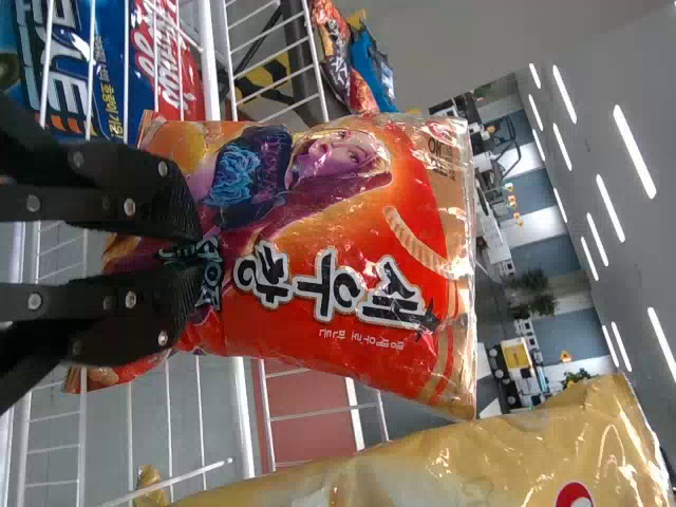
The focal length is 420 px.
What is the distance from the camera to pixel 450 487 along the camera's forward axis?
0.15 meters

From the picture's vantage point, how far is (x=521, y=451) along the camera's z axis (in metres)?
0.15

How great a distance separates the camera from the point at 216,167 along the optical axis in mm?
147

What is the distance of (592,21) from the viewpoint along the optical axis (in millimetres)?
1882

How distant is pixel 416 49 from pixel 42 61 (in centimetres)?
192.3

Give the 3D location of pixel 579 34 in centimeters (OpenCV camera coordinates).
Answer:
(111.2, -102.3, 193.8)

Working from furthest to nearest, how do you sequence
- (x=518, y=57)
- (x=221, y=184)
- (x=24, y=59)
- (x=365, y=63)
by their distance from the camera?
(x=518, y=57) → (x=365, y=63) → (x=24, y=59) → (x=221, y=184)

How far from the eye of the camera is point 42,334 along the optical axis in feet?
0.34

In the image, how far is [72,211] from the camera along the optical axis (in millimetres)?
106

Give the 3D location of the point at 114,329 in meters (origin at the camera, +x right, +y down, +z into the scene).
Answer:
(-0.064, 0.022, 0.115)

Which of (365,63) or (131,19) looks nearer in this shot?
(131,19)

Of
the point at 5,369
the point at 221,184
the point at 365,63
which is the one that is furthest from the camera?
the point at 365,63

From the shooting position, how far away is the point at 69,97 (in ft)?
0.92

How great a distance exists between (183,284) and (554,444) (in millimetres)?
146

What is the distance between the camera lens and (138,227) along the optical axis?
0.420 ft

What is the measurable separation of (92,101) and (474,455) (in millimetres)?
319

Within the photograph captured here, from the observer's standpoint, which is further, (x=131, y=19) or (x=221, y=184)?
(x=131, y=19)

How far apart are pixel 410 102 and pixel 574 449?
2.31m

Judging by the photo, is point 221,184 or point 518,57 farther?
point 518,57

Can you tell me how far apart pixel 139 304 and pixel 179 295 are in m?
0.01

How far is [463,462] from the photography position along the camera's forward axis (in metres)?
0.16

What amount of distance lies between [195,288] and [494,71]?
232.0cm

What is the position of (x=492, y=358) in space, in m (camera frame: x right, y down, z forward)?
(2.373, 1.709, 6.571)
